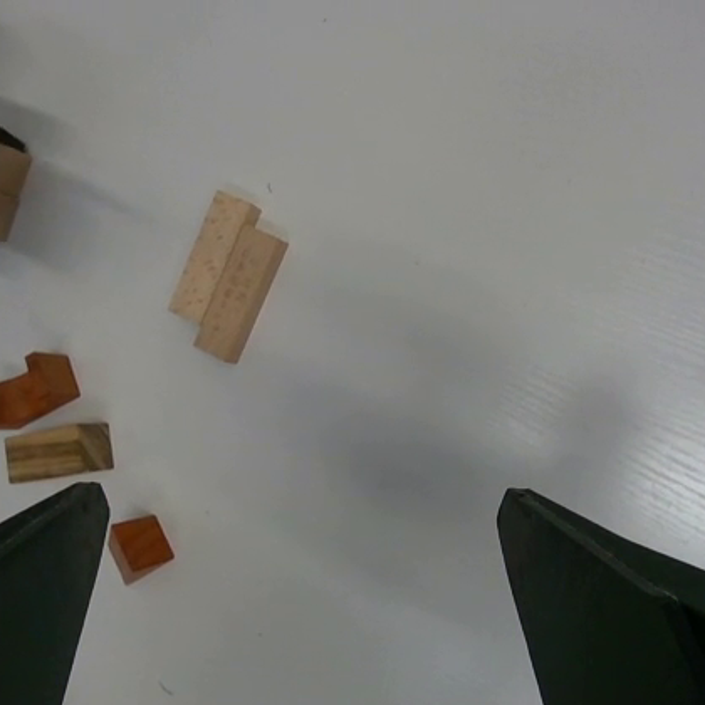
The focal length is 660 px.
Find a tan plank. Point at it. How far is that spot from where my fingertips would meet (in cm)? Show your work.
Where the fingertips would meet: at (296, 507), depth ≈ 14.9 cm
Tan plank: at (232, 214), depth ≈ 37.0 cm
Forward = object depth − fingertip depth = 37.0 − 14.9 = 22.1 cm
Right of the fingertips ≈ -4.0 cm
Down from the fingertips ≈ -13.2 cm
Total distance = √(forward² + right² + down²) = √(22.1² + (-4.0)² + (-13.2)²) = 26.1 cm
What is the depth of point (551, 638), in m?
0.119
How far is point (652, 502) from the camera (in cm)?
30.1
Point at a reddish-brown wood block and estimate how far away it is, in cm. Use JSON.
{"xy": [12, 403], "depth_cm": 42.6}
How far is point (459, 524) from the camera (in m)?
0.334
